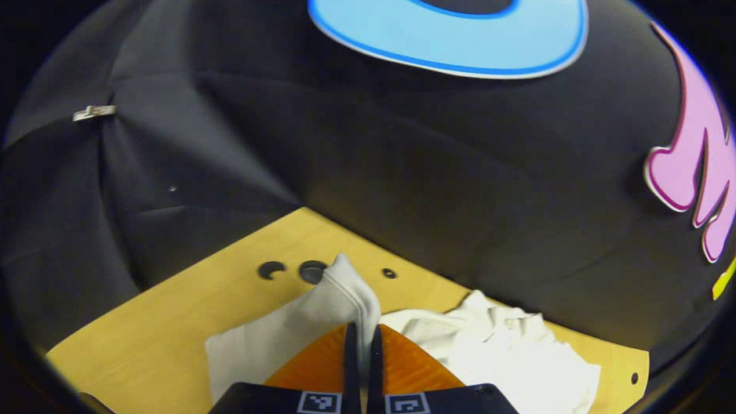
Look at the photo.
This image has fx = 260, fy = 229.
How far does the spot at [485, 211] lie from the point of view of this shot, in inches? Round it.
11in or so.
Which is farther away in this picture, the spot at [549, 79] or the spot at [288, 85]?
Probably the spot at [288, 85].
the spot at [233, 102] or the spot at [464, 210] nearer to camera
The spot at [464, 210], I think.
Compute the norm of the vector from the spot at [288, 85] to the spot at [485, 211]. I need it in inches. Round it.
Around 13in, point to point.
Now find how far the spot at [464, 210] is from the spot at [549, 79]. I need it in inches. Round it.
Around 8in.
